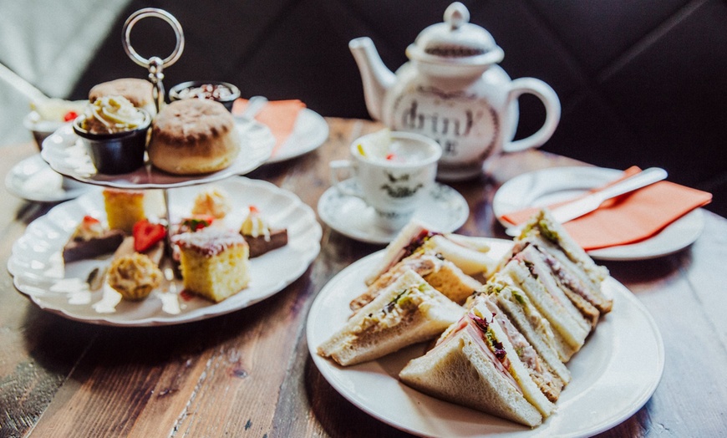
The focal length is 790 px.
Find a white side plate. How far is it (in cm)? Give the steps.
Pixel: (579, 185)
Edge pixels: (507, 181), (693, 241)
Size in pixels = sqrt((693 - 507)^2 + (241 - 181)^2) = 195 px
True size ≈ 18.8 cm
Distance from the camera = focal length * true size / size in pixels = 790 * 18.8 / 195 = 76.2 cm
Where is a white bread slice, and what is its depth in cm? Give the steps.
Pixel: (479, 374)
Edge pixels: (412, 359), (554, 408)
Size in pixels = sqrt((554 - 412)^2 + (408 - 359)^2) = 150 px
True size ≈ 9.5 cm
Distance from the camera = focal length * true size / size in pixels = 790 * 9.5 / 150 = 50.0 cm
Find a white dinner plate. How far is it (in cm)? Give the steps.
Pixel: (160, 305)
Edge pixels: (15, 277), (321, 235)
Size in pixels = sqrt((321 - 15)^2 + (277 - 235)^2) = 309 px
True size ≈ 25.0 cm
Distance from the camera = focal length * true size / size in pixels = 790 * 25.0 / 309 = 63.9 cm
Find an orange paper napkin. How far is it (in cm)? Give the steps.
Pixel: (627, 215)
Edge pixels: (505, 220), (711, 196)
Size in pixels = sqrt((711 - 505)^2 + (220 - 196)^2) = 207 px
True size ≈ 18.3 cm
Distance from the camera = focal length * true size / size in pixels = 790 * 18.3 / 207 = 69.8 cm
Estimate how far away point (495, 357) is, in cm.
51.6
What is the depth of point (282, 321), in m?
0.596
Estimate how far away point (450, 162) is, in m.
0.803
